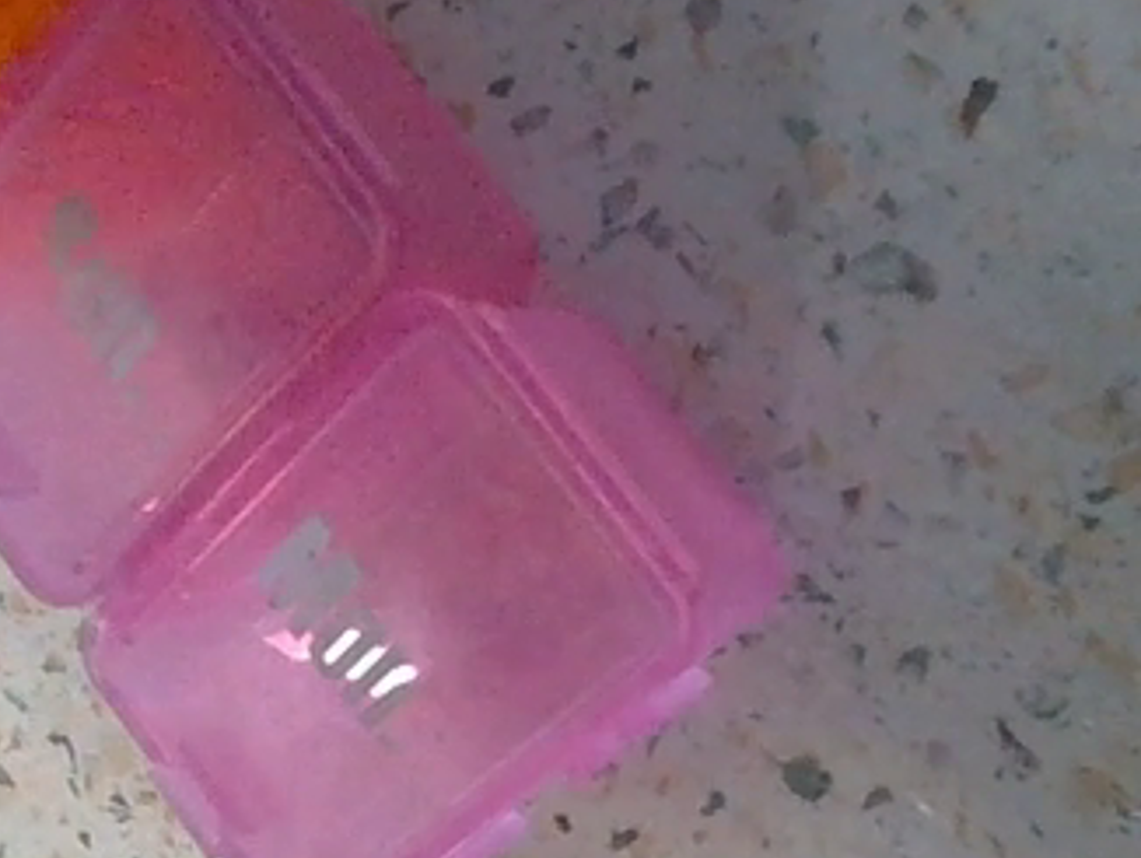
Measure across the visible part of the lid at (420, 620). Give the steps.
Physical size ≈ 2.7 cm
Opposite edges: (273, 435), (547, 780)
Size in the image = sqrt((547 - 273)^2 + (780 - 435)^2) = 441 px
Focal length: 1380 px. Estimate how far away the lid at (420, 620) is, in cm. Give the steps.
Depth = focal length * physical size / size in the image = 1380 * 2.7 / 441 = 8.4 cm
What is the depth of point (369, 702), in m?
0.086
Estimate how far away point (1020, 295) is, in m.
0.091
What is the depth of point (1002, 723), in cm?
9.6
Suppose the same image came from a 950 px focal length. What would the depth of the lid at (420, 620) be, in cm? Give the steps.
Depth = focal length * physical size / size in the image = 950 * 2.7 / 441 = 5.8 cm
